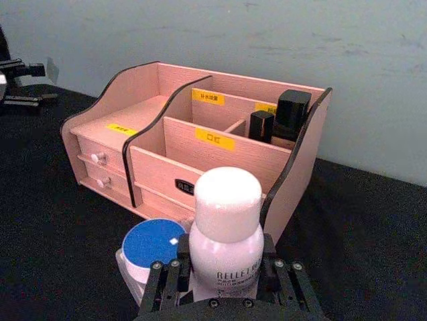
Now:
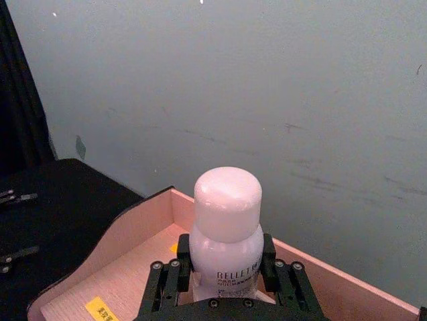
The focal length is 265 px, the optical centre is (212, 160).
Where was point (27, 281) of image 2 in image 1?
[36, 151]
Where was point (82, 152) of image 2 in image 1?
[53, 75]
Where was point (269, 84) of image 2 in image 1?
out of view
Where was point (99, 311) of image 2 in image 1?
[117, 128]
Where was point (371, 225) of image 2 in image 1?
[305, 75]
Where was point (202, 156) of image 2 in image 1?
[179, 49]
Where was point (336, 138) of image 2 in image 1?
[282, 8]
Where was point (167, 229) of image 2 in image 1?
[155, 97]
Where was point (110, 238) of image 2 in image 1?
[115, 89]
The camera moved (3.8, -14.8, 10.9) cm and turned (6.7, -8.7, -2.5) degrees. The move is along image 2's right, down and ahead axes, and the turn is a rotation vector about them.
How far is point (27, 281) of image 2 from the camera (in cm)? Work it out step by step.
In image 1: (36, 151)
Lens distortion: small
Corrected for the turn = (36, 151) rotated by (-6.7, 8.7, 2.5) degrees = (89, 175)
Parallax in y = 175 - 281 = -106 px
Pixels from centre = 175 - 160 = 15 px
Depth = (focal length × move down - pixels from centre × move ahead) / parallax = (265 × (-14.8) - 15 × 10.9) / (-106) = (-3922 - 163.5) / (-106) = -4085.5 / (-106) = 38.5 cm
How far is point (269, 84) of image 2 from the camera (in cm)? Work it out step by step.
In image 1: out of view, so can't triangulate
Depth by eye ≈ 30.6 cm
